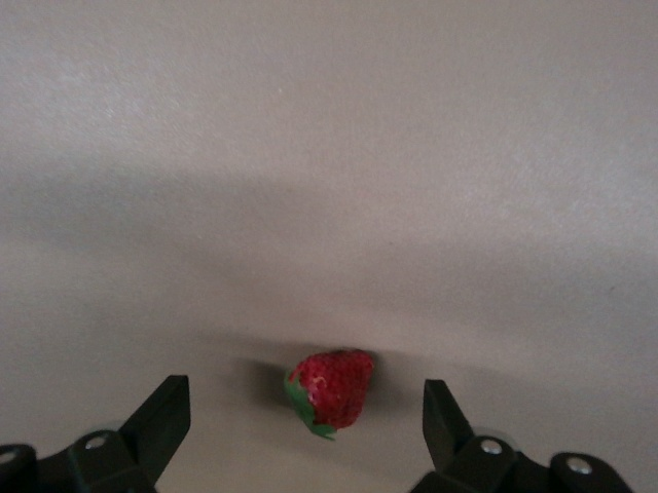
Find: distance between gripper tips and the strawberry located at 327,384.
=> 2.0 cm
